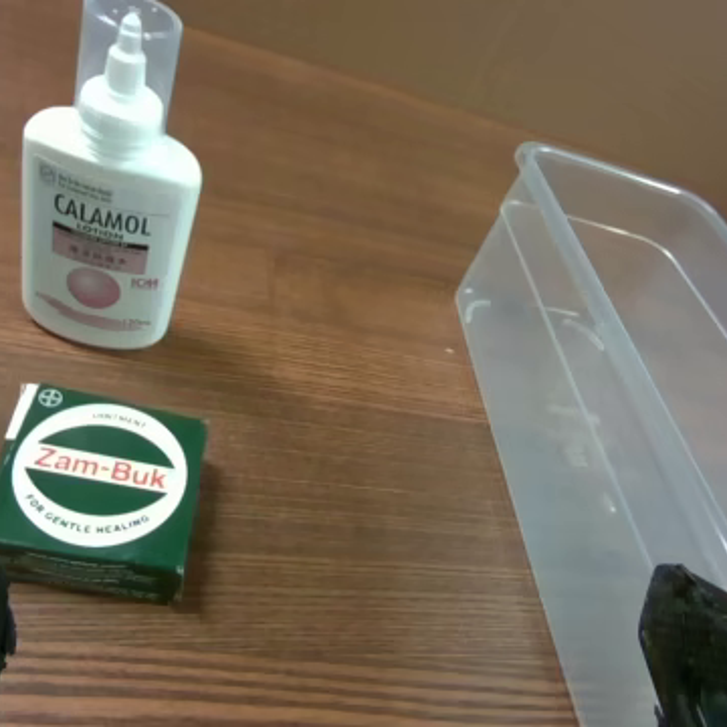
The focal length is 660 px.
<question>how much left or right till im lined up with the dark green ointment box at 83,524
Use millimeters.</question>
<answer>Left by 77 mm.</answer>
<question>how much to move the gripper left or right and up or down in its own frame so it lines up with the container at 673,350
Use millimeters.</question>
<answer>Right by 196 mm; down by 84 mm.</answer>
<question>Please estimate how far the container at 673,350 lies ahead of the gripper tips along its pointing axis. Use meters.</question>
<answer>Roughly 0.268 m.</answer>
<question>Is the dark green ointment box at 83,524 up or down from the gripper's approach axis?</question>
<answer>Down.</answer>
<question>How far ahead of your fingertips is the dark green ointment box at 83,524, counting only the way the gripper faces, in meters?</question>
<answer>Roughly 0.091 m.</answer>
